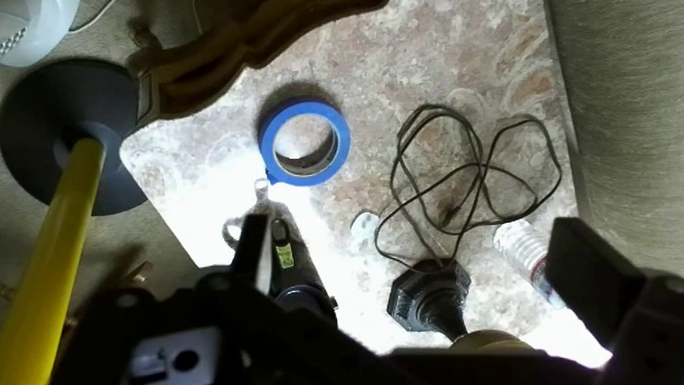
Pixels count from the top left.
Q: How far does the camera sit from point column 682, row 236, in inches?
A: 26.9 in
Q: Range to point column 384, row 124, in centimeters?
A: 65.0 cm
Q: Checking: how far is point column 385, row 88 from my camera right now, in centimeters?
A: 62.7 cm
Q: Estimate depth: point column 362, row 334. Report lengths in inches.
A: 31.4 in
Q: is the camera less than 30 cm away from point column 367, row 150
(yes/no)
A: No
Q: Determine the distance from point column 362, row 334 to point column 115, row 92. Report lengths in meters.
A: 0.733 m
